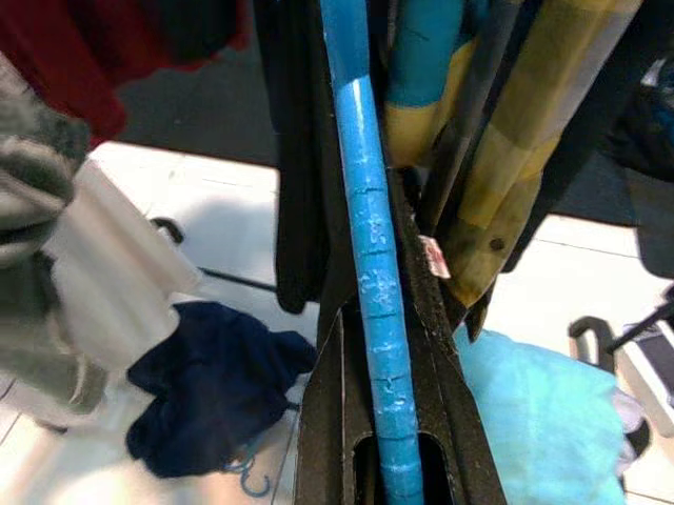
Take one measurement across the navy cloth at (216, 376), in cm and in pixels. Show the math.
Actual span ≈ 33.4 cm
Endpoints: (149, 467), (258, 321)
Span in the image = √((258 - 149)² + (467 - 321)²) = 182 px
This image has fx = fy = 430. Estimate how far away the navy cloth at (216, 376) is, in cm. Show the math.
Distance from the camera = focal length × actual span / span in the image = 430 × 33.4 / 182 = 78.9 cm
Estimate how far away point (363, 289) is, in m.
0.068
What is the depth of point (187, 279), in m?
0.844
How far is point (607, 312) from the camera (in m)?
0.968
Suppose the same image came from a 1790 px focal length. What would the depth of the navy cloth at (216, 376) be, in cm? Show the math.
Distance from the camera = focal length × actual span / span in the image = 1790 × 33.4 / 182 = 328.5 cm
